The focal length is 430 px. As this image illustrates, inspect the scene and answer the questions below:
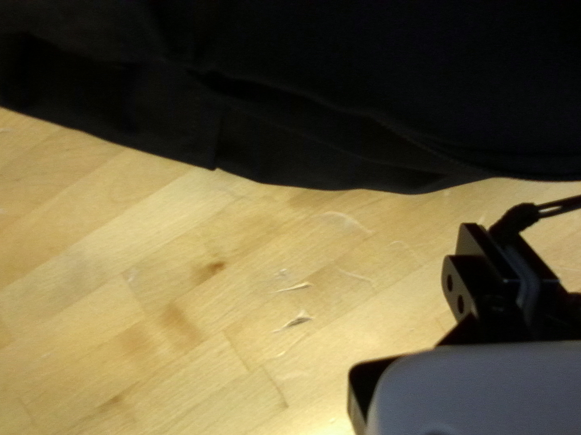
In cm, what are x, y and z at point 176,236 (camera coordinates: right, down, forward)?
(-6.3, 1.1, 24.0)

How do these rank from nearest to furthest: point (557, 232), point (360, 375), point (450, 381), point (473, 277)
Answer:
point (450, 381)
point (360, 375)
point (473, 277)
point (557, 232)

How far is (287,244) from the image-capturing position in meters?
0.235

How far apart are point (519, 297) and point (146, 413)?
0.698 ft

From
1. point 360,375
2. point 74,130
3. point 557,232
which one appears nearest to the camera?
point 360,375

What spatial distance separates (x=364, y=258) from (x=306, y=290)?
0.037 meters

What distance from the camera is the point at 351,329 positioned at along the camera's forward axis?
0.233 metres

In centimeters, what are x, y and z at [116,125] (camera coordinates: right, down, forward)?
(-9.1, -4.8, 23.0)

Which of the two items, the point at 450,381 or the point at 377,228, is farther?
the point at 377,228

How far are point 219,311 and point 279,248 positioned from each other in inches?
1.91

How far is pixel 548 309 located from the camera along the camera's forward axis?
0.375 ft

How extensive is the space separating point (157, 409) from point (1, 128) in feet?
0.586

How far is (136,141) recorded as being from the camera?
23.3 centimetres

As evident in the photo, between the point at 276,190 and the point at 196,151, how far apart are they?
47 millimetres

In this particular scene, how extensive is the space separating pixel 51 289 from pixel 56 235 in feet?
0.100

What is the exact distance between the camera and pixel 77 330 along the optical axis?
24.6cm

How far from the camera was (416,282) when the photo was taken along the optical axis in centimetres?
22.9

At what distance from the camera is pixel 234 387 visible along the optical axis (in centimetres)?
23.9

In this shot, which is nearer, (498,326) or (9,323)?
(498,326)

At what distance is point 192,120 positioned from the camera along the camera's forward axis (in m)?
0.227

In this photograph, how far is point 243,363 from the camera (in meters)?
0.238

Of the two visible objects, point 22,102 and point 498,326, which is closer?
point 498,326

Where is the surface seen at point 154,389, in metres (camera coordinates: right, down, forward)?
(-0.076, 0.097, 0.243)
